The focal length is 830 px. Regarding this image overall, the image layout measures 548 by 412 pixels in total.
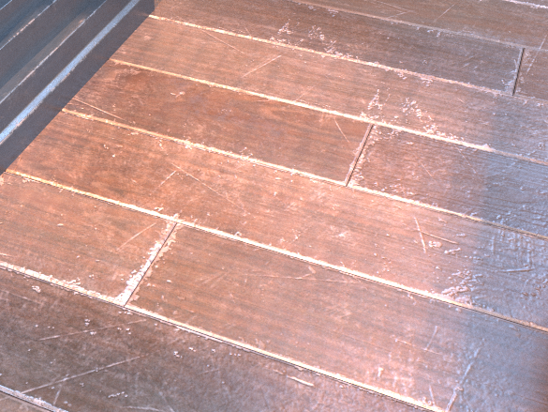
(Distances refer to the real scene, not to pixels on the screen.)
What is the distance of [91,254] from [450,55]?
1.51 metres

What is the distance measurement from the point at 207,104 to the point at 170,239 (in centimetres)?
62

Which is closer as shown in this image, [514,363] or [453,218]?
[514,363]

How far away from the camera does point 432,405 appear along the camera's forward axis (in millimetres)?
1951

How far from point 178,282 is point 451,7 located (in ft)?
5.63

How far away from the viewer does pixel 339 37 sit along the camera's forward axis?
10.0ft

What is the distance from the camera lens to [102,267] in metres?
2.20

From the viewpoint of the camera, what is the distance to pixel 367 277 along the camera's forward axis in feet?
7.29

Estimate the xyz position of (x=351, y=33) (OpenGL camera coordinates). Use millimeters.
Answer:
(292, 644, -3074)

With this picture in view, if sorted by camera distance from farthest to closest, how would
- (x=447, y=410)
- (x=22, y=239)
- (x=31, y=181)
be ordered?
1. (x=31, y=181)
2. (x=22, y=239)
3. (x=447, y=410)

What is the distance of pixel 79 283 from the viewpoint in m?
2.16

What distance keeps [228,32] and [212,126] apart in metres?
0.57

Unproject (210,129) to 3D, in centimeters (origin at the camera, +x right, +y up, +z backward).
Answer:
(-20, 24, -263)

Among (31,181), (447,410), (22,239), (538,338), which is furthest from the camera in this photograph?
(31,181)

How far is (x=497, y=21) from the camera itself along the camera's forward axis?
3.17 metres

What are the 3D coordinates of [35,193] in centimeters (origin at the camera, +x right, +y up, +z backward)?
(-70, 3, -239)

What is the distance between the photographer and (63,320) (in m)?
2.08

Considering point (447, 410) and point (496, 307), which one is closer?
point (447, 410)

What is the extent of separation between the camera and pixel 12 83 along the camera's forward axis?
7.98 feet

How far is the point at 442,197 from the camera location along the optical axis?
245 cm

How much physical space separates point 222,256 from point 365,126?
723 mm

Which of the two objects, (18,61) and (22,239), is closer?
(22,239)

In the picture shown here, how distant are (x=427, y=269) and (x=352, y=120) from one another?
648mm
